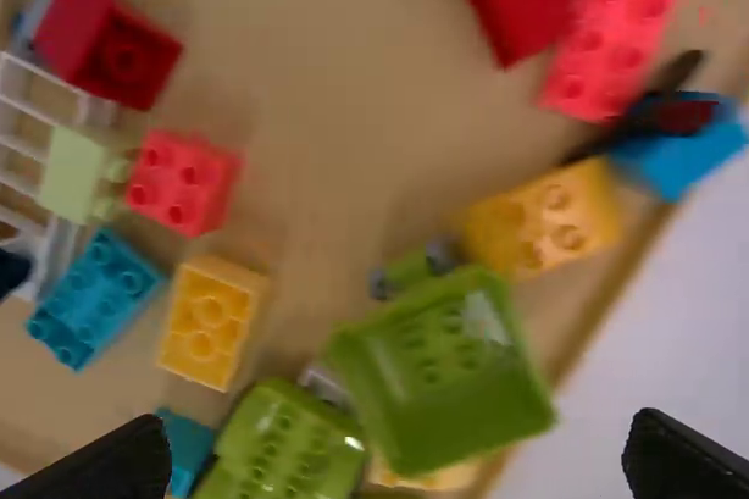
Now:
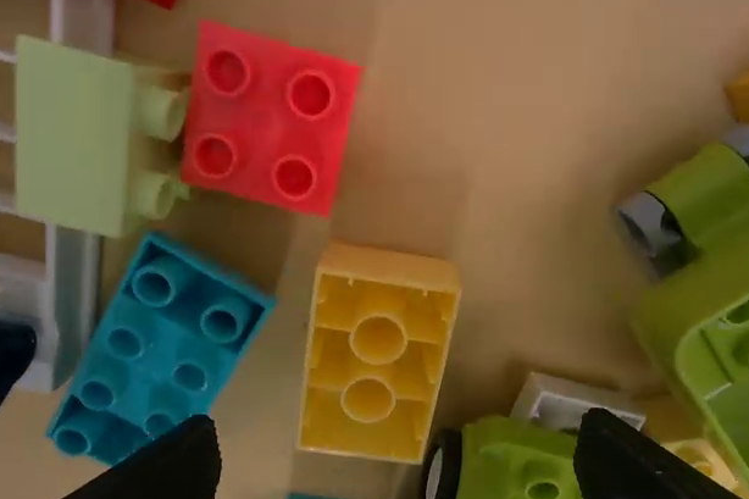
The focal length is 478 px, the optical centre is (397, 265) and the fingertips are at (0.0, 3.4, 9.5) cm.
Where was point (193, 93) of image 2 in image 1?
[136, 163]
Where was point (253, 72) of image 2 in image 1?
[166, 159]
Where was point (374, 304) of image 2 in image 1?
[211, 291]
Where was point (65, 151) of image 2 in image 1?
[65, 180]
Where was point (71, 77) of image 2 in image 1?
[75, 147]
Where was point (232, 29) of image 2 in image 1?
[161, 136]
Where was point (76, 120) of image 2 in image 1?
[73, 166]
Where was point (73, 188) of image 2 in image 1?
[65, 198]
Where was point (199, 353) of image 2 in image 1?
[114, 296]
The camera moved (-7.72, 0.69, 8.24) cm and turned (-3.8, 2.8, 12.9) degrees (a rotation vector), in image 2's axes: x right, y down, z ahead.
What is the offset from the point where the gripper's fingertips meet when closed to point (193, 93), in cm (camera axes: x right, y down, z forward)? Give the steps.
Same point in image 1: (136, 163)
Lens distortion: small
With the camera's turn undone = (136, 163) rotated by (3.8, -2.8, -12.9) degrees = (81, 193)
Disparity in x = 81 - 193 = -112 px
Pixels from centre = 81 - 397 = -316 px
Depth = (focal length * move right - pixels from centre * move ahead) / disparity = (478 * (-7.72) - (-316) * 8.24) / (-112) = (-3690.16 - (-2603.84)) / (-112) = -1086.32 / (-112) = 9.7 cm
Right of the camera = (x - centre x) * depth / focal length = (193 - 397) * 9.7 / 478 = -4.1 cm
Down from the camera = (y - centre y) * depth / focal length = (93 - 265) * 9.7 / 478 = -3.5 cm
From the fingertips = (right, down, depth) - fingertips = (-4.1, -3.5, 9.7) - (0.0, 3.4, 9.5) = (-4.1, -6.9, 0.2) cm
If I closed now, would that point be between the fingertips? no
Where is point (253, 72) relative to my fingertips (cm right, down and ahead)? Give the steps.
Same point in image 1: (166, 159)
Lens distortion: small
With the camera's turn undone = (166, 159) rotated by (3.8, -2.8, -12.9) degrees = (111, 182)
Disparity in x = 111 - 253 = -142 px
Pixels from centre = 111 - 397 = -286 px
Depth = (focal length * move right - pixels from centre * move ahead) / disparity = (478 * (-7.72) - (-286) * 8.24) / (-142) = (-3690.16 - (-2356.64)) / (-142) = -1333.52 / (-142) = 9.4 cm
Right of the camera = (x - centre x) * depth / focal length = (253 - 397) * 9.4 / 478 = -2.8 cm
Down from the camera = (y - centre y) * depth / focal length = (72 - 265) * 9.4 / 478 = -3.8 cm
From the fingertips = (right, down, depth) - fingertips = (-2.8, -3.8, 9.4) - (0.0, 3.4, 9.5) = (-2.8, -7.2, -0.1) cm
If I closed now, would that point be between the fingertips? no
